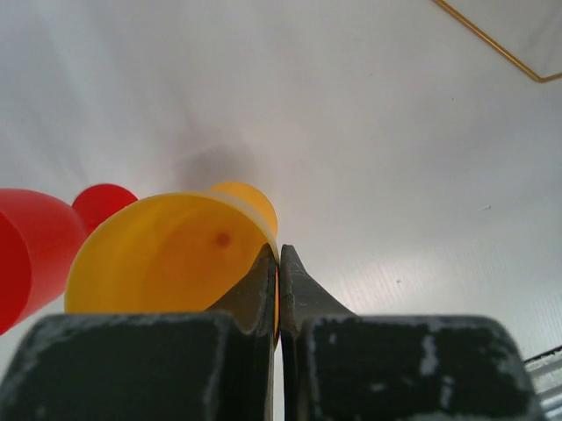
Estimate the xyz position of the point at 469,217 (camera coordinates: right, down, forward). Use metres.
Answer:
(0.188, 0.006, 0.343)

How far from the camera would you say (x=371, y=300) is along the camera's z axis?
1.154 ft

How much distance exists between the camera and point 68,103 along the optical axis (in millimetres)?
315

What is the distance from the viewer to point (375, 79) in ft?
1.05

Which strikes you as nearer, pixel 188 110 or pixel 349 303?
pixel 188 110

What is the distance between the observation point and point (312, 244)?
1.121ft

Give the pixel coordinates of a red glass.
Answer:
[31, 246]

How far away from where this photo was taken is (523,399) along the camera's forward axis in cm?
3.0

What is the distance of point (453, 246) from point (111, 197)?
343 mm

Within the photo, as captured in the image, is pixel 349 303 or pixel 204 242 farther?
pixel 349 303

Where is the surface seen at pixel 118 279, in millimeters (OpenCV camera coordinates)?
(-76, 31, 156)

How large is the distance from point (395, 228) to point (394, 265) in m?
0.04

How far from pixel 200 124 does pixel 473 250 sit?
30.1 centimetres

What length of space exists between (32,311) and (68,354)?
194 millimetres

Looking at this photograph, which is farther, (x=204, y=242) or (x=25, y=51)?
(x=25, y=51)

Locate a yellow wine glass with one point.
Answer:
[168,254]

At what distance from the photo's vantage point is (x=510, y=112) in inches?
12.97

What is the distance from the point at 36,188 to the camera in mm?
325

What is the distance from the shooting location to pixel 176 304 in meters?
0.18
